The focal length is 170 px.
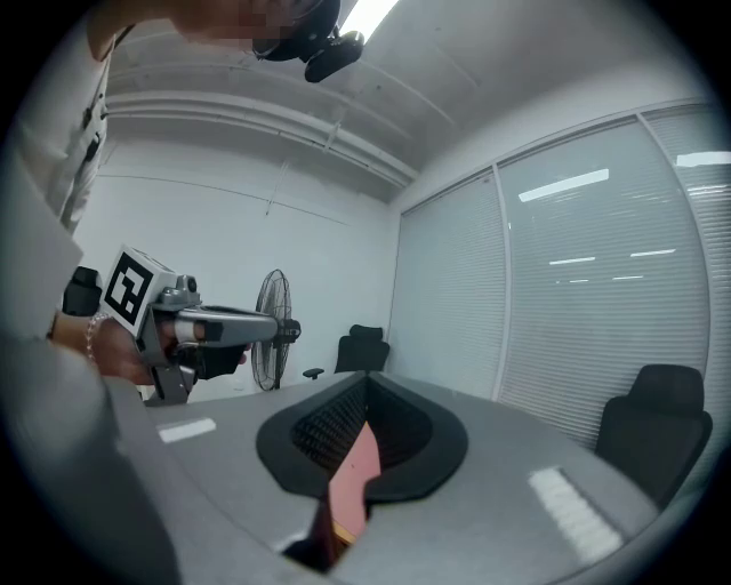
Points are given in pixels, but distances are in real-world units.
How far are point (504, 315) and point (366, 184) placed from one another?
6.586ft

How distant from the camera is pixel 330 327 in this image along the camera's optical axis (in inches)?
66.54

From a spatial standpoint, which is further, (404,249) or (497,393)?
(404,249)

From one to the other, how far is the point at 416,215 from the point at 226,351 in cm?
179.7

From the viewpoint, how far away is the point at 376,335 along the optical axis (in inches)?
67.20

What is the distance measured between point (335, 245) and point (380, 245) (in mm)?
546

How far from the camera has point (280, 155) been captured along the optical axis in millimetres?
1469

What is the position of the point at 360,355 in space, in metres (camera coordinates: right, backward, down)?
(-0.082, -1.602, 0.657)

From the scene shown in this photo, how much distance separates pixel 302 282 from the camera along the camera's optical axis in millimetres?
1570

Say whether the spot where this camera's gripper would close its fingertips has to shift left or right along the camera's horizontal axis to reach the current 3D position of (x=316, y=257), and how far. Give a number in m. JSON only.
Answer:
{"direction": "left", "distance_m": 0.504}

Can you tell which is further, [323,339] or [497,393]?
[323,339]

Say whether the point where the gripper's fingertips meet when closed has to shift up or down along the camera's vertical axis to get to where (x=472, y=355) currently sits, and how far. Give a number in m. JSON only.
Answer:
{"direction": "down", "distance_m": 0.369}

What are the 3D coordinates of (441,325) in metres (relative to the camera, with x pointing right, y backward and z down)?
(0.532, -1.192, 0.271)

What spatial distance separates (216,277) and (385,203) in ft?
6.59

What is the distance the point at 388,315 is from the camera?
5.693 ft

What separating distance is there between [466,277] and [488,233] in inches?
12.76

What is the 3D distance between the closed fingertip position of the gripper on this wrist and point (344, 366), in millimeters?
1652

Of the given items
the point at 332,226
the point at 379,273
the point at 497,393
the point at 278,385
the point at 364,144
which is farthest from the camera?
the point at 379,273

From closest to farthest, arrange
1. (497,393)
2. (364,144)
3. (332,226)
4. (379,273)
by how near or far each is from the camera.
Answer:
1. (497,393)
2. (364,144)
3. (332,226)
4. (379,273)

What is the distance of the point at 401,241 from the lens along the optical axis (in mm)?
1785

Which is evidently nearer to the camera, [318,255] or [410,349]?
[410,349]

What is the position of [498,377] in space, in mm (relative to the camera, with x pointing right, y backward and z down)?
(717, -756, 495)

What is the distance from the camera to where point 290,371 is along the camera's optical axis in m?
1.49

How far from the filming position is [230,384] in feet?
3.93

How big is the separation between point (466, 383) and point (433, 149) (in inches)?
84.54

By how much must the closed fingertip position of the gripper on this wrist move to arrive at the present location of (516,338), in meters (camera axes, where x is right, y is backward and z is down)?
(0.795, -0.625, 0.217)

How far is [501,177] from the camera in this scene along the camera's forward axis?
0.88 m
